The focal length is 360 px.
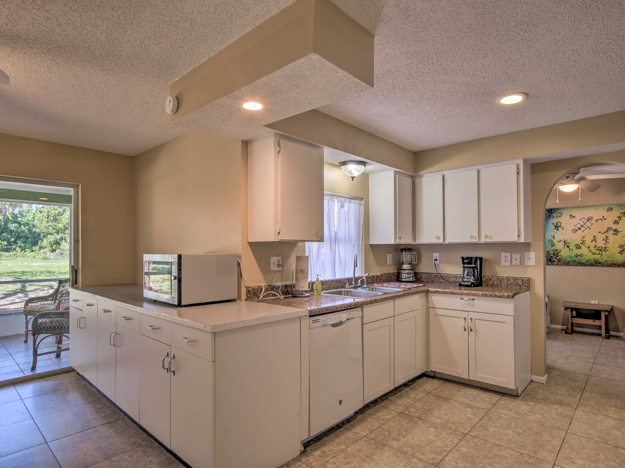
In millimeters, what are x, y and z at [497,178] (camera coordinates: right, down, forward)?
(1795, -542, 3505)

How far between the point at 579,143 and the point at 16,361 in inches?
214

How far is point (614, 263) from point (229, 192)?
5.57 meters

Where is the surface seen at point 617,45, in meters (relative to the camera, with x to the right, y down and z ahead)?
(1.62, -1.00, 1.91)

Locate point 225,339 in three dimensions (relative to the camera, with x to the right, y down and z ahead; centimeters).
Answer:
(-44, 54, 186)

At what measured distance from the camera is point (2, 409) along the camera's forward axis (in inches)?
112

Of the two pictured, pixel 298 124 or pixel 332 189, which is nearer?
pixel 298 124

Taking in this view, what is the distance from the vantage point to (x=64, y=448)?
7.63ft

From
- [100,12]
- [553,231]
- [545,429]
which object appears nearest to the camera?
[100,12]

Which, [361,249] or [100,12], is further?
[361,249]

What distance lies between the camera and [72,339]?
356cm

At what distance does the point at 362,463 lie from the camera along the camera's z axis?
6.97 feet

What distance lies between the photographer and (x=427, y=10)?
162cm

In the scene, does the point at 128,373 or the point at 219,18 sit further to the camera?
the point at 128,373

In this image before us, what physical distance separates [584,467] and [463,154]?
2741 mm

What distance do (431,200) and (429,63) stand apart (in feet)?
6.80

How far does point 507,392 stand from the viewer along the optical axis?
311 centimetres

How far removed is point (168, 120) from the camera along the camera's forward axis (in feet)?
9.85

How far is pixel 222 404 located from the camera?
6.04 feet

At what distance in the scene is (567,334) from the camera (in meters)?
5.24

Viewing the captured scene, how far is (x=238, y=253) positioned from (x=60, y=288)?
7.58ft

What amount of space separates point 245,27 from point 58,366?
3720 millimetres

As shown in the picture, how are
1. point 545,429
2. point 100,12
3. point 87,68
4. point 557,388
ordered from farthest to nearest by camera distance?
1. point 557,388
2. point 545,429
3. point 87,68
4. point 100,12
